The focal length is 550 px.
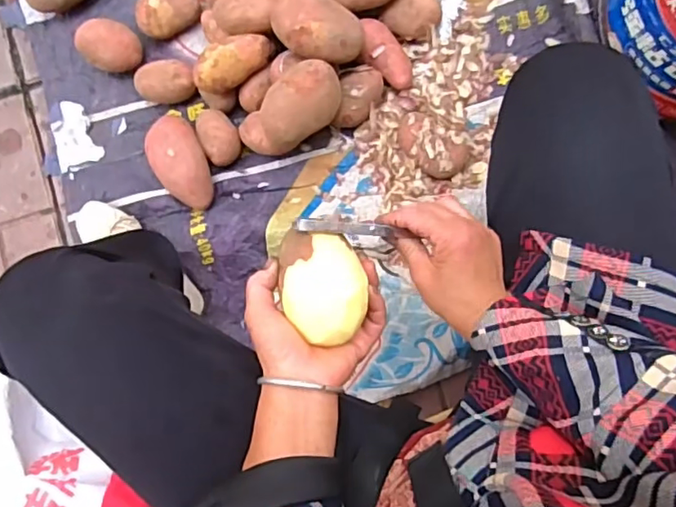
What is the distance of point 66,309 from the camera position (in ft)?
1.356

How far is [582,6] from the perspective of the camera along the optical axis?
2.487 ft

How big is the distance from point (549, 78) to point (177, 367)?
39.8cm

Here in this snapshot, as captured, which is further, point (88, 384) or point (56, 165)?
point (56, 165)

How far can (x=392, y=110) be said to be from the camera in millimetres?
820

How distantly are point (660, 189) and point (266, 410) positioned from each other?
37.9 centimetres

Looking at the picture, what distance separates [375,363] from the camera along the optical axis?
2.490ft

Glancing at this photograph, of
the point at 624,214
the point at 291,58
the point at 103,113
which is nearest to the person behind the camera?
the point at 624,214

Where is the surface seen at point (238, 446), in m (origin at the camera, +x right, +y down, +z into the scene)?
(-0.076, 0.149, 0.424)

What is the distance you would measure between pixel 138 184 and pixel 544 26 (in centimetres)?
64.9

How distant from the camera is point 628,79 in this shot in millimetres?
468

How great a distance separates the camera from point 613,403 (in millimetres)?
356

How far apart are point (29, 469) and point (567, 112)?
76.7 centimetres

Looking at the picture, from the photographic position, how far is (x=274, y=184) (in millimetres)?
855

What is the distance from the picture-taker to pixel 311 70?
29.49 inches

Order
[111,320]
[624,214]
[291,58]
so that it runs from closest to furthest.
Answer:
[111,320] < [624,214] < [291,58]

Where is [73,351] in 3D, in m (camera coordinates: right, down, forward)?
(-0.195, 0.073, 0.419)

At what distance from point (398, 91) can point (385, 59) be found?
47 millimetres

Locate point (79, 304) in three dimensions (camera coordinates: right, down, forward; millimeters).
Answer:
(-188, 38, 415)

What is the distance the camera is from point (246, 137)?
2.713 feet

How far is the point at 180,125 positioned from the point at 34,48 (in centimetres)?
29.6

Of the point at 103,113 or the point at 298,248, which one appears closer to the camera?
the point at 298,248

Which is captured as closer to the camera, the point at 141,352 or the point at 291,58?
the point at 141,352
